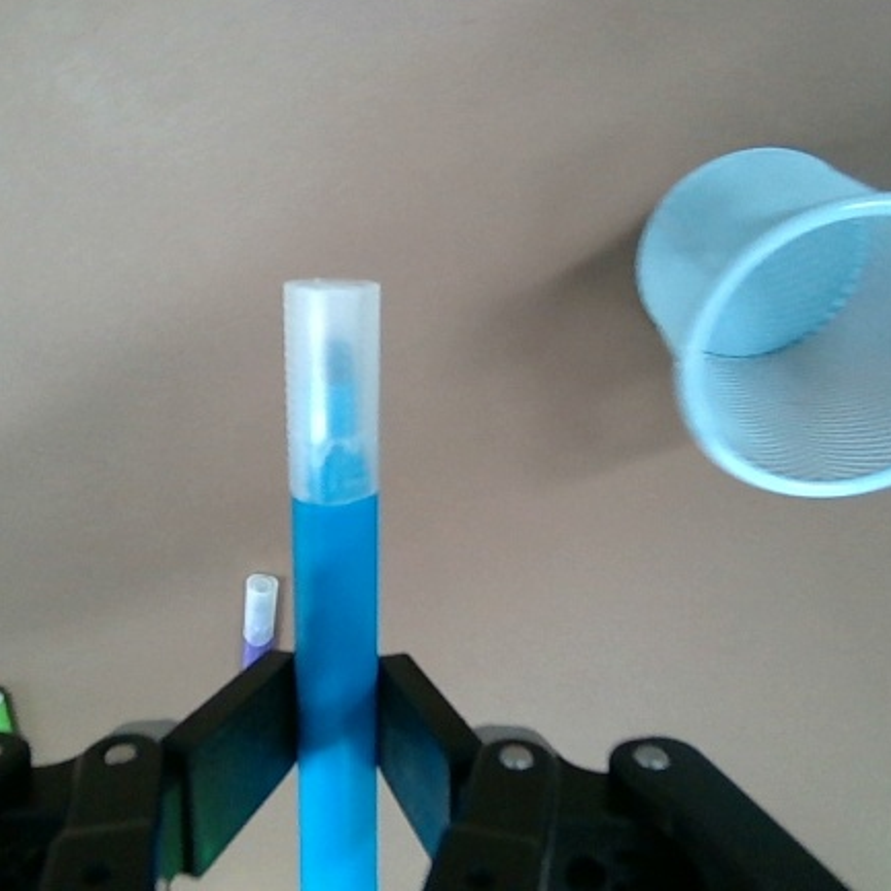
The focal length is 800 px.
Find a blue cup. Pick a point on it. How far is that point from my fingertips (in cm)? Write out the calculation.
Where the fingertips would meet: at (343, 690), depth: about 16.4 cm
Blue cup: at (844, 326), depth: about 29.4 cm
Ahead = object depth - fingertip depth = 29.4 - 16.4 = 13.0 cm
Right of the fingertips: about 17.7 cm
Down from the fingertips: about -8.7 cm
Distance = sqrt(ahead^2 + right^2 + down^2) = sqrt(13.0^2 + 17.7^2 + (-8.7)^2) = 23.6 cm
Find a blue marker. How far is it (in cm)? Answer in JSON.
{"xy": [334, 606], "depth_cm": 13.5}
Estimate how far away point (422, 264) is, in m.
0.318
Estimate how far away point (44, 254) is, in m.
0.335
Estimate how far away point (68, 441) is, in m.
0.377
